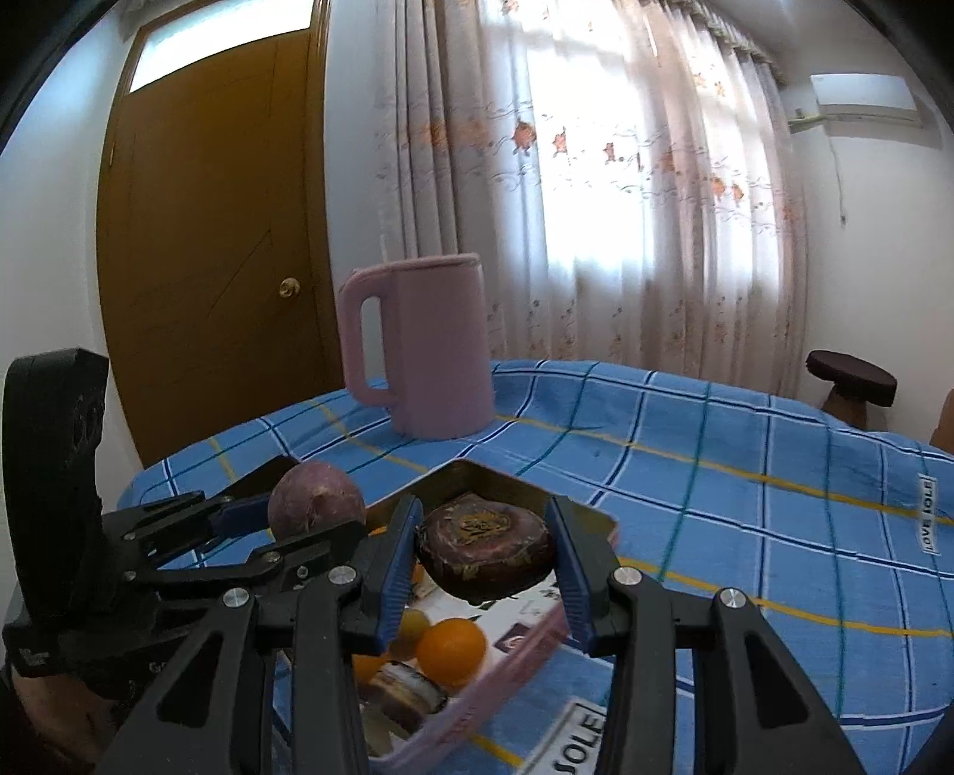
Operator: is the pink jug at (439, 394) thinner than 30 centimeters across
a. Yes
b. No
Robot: a
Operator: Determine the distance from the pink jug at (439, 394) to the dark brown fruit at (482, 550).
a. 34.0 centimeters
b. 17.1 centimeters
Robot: a
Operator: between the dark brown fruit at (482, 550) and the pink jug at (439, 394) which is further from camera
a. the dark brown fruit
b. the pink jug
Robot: b
